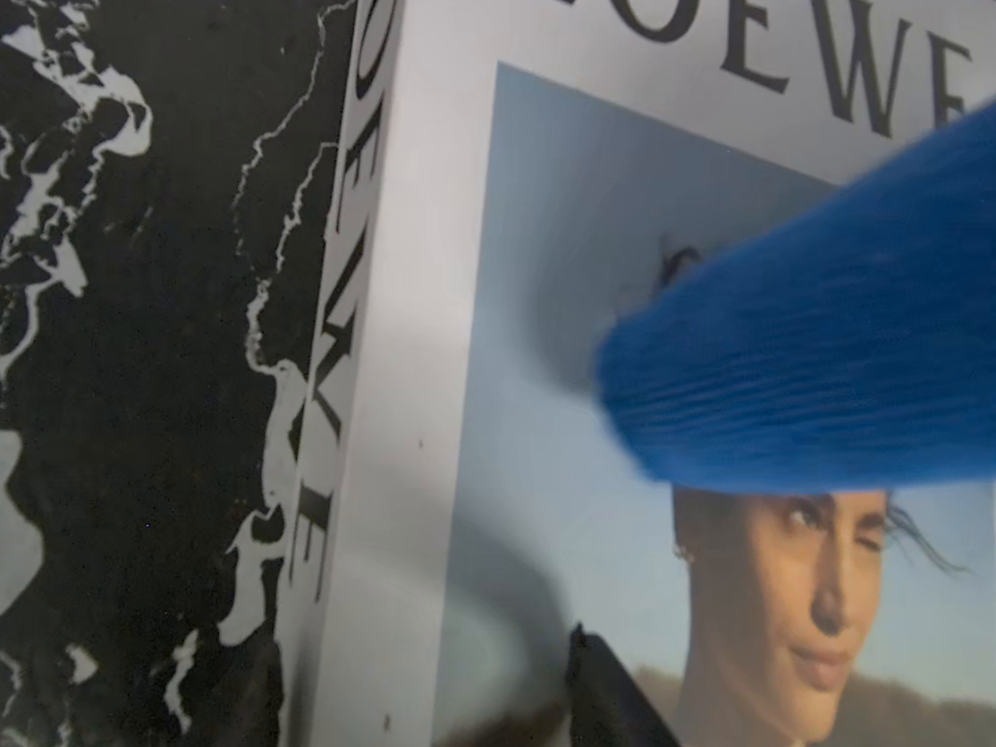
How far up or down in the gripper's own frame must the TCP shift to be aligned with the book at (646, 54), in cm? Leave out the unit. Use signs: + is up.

8.1

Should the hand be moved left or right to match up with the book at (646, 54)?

right

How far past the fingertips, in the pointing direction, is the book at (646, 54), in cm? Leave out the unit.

5.6

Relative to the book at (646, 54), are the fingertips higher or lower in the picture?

lower

